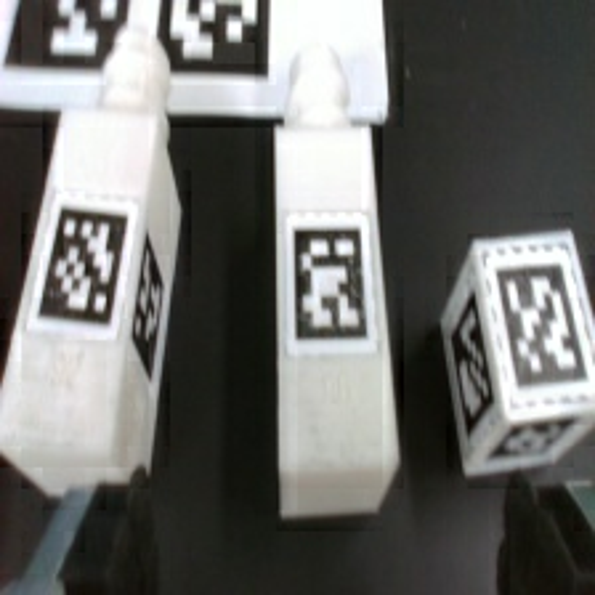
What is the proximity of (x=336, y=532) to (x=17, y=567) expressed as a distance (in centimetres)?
9.5

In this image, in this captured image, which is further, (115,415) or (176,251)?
(176,251)

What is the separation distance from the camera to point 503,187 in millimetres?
165

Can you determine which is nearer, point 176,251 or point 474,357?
point 474,357

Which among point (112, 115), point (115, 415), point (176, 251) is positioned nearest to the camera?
point (115, 415)

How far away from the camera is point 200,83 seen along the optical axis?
0.569ft

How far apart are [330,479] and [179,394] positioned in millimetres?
58

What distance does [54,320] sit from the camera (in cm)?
11.3

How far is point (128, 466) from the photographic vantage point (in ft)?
0.383

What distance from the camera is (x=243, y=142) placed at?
0.549 feet

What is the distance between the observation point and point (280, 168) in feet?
0.422

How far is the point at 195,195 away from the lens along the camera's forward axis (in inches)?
6.30

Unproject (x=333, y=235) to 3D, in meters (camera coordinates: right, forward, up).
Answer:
(0.009, 0.123, 0.010)

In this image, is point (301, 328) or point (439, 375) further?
point (439, 375)

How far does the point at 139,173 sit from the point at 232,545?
0.069 metres

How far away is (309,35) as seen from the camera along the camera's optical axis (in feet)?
0.597

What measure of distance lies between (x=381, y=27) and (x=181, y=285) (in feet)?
0.348

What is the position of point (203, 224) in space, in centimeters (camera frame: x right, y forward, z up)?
(-3.7, 15.7, 1.4)

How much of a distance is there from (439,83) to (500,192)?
0.036 m

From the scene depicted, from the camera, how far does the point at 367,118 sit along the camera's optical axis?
0.172 metres

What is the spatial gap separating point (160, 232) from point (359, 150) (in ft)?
0.216

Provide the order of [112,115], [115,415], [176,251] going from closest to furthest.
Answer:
[115,415], [112,115], [176,251]

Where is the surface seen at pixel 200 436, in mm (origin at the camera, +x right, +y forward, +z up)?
(-33, 136, -26)
